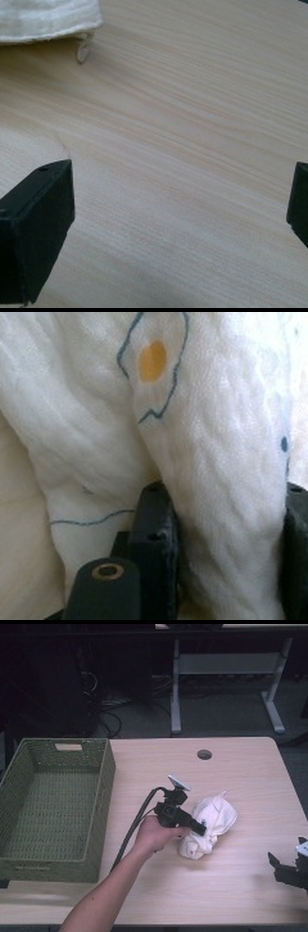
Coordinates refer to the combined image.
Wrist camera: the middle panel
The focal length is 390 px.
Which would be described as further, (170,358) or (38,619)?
(38,619)

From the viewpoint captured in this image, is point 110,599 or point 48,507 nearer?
point 110,599

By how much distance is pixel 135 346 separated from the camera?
96 mm

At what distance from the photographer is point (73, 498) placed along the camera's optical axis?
0.105 meters

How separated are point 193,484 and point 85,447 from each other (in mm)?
31

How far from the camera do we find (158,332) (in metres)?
0.091

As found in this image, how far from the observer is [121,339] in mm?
97

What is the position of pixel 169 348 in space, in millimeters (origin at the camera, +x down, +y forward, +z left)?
(-26, 88, -4)

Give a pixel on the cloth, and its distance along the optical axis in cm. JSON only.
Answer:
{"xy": [202, 408], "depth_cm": 8.2}

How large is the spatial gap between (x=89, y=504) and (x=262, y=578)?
50 mm

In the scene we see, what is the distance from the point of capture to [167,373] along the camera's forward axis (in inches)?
3.47

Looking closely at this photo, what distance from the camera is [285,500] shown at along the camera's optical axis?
0.088 meters

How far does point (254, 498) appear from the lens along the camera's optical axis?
0.082 metres

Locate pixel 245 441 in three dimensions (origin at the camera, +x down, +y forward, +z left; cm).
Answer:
(-0.5, 8.2, -2.0)

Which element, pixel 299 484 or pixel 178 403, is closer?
pixel 178 403

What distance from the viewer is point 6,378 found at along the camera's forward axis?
0.097m

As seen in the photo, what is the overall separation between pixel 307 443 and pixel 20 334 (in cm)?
8.4

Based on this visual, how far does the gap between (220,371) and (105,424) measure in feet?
0.109
